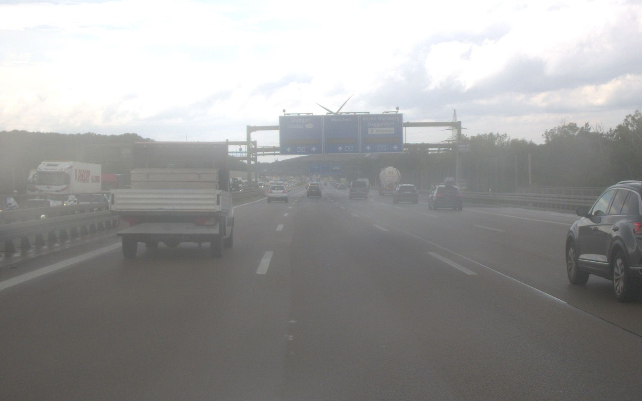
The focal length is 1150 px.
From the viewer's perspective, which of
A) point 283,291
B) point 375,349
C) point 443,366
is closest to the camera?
point 443,366

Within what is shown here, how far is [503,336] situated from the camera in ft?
37.0

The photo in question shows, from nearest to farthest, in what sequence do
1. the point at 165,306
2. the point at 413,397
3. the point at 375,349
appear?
the point at 413,397 → the point at 375,349 → the point at 165,306

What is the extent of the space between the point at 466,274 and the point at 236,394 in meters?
10.9

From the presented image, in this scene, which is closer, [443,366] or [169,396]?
[169,396]

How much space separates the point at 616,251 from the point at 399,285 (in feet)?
10.6

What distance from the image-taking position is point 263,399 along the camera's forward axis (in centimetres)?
786

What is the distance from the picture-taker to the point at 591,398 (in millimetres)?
8149

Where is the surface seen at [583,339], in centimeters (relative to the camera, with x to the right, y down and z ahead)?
(259, 139, 1124)

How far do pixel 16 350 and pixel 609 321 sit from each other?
6384mm

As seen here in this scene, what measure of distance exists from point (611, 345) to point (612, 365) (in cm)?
134

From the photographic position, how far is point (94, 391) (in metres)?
8.20

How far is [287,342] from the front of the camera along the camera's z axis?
1066cm

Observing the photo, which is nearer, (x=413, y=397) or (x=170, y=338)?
(x=413, y=397)

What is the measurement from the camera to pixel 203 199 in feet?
65.2

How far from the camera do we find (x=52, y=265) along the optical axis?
66.1 feet

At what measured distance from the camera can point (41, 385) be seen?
336 inches

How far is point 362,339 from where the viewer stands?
11.0 meters

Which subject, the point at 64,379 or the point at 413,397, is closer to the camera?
the point at 413,397

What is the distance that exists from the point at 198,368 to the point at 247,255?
14105 mm

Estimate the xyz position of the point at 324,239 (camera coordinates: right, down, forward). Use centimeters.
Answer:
(14, 110, 2967)

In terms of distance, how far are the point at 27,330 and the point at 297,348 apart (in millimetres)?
2795

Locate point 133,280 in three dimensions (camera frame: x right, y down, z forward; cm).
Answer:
(-279, 125, 1725)
